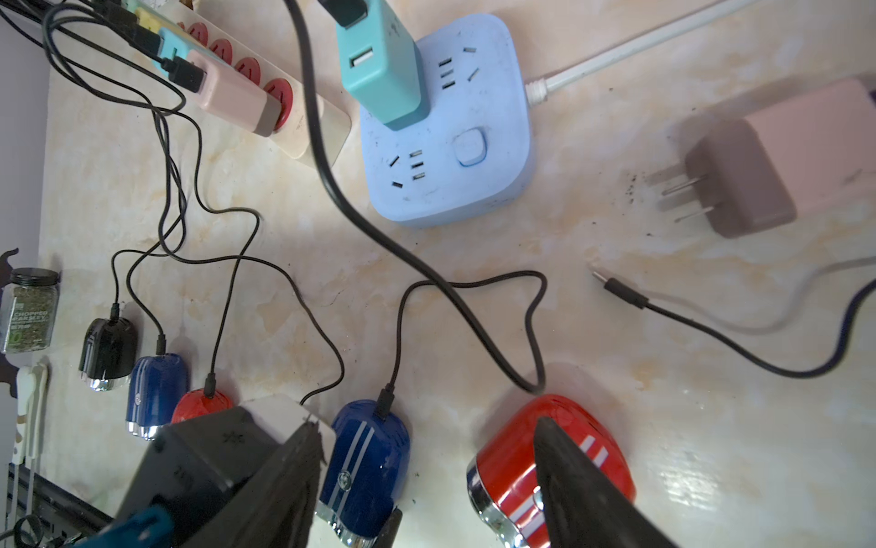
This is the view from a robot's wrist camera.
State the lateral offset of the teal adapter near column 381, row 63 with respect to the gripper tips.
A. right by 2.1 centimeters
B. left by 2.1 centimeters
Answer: B. left by 2.1 centimeters
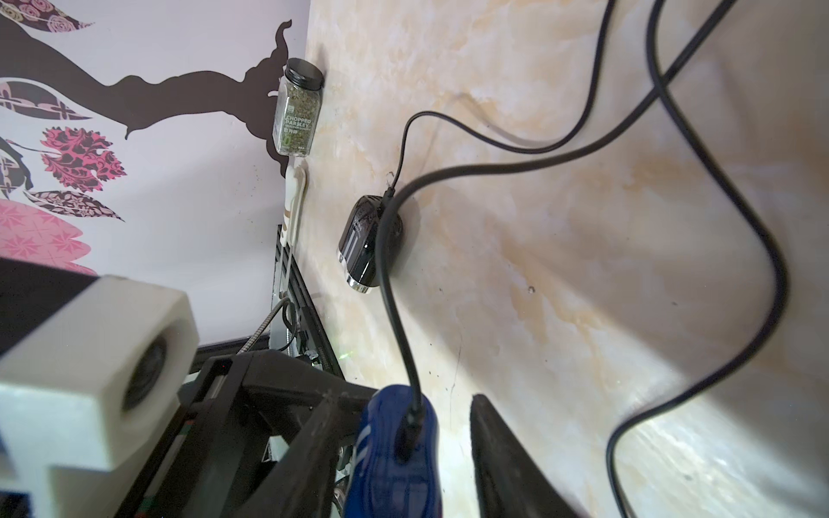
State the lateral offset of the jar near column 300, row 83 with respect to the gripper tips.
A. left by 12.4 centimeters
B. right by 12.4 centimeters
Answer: A. left by 12.4 centimeters
